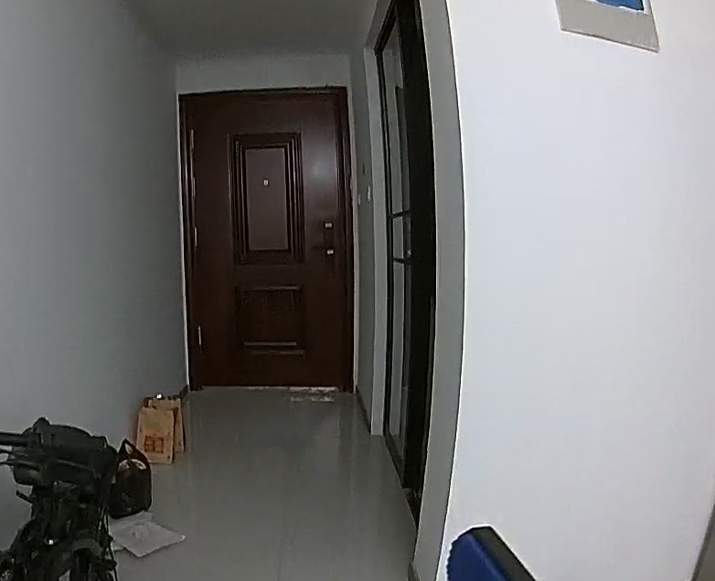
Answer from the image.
Guess how far the spot at pixel (199, 163) is from the lens. 12.8 ft
If you stretched a string from the spot at pixel (645, 244) straight to the spot at pixel (199, 163), how long would it be? 10.6 ft
What's the distance from my viewpoint to the spot at pixel (176, 319)? 12.1 ft
If I'm looking through this camera, how far away is the spot at pixel (645, 244)? 4.5 ft
If you measured straight from the spot at pixel (36, 89) to the spot at pixel (176, 319) with a ruler, what would you get? 7.5 ft
